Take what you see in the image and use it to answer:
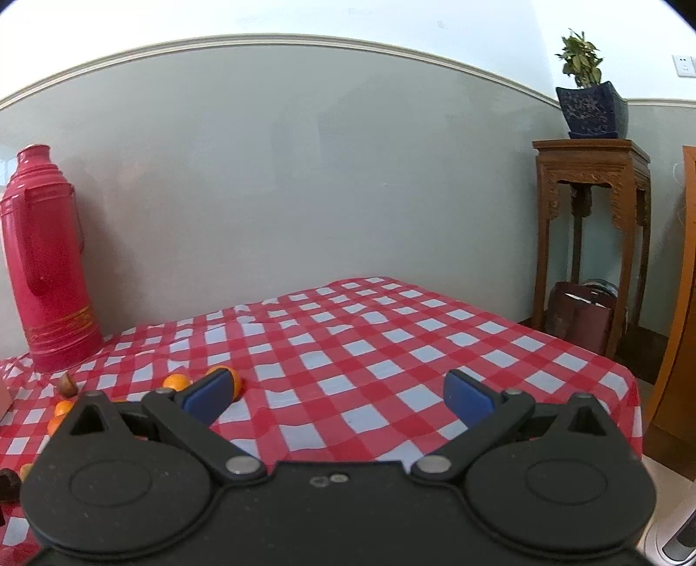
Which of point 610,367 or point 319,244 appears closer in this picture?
point 610,367

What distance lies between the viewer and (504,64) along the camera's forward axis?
772 millimetres

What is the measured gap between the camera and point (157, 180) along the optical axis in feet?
1.65

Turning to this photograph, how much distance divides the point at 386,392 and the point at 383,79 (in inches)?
26.76

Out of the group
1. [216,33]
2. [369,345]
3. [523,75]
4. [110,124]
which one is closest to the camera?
[369,345]

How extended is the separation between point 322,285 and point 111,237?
0.44 metres

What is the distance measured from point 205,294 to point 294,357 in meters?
0.29

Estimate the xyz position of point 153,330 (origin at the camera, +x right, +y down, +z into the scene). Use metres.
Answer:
(-0.328, 0.061, 0.502)

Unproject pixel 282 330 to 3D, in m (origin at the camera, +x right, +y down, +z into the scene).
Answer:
(-0.084, 0.051, 0.469)

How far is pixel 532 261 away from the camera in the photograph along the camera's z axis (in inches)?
37.96

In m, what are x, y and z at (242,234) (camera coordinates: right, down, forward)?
(-0.185, -0.116, 0.591)

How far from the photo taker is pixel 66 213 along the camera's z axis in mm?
365

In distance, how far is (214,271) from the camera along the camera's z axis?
0.58 meters

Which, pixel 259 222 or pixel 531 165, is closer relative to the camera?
pixel 259 222

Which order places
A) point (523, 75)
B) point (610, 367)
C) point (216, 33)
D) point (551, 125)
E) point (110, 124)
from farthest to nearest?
point (551, 125)
point (523, 75)
point (216, 33)
point (110, 124)
point (610, 367)

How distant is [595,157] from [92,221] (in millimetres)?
1131

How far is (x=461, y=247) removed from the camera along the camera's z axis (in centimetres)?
81.3

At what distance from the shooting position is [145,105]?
45.3cm

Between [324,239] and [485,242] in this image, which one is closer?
[324,239]

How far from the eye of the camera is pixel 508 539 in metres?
0.04

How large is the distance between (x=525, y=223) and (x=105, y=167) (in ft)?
3.73

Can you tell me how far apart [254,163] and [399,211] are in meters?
0.34

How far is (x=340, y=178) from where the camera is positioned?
2.110 ft
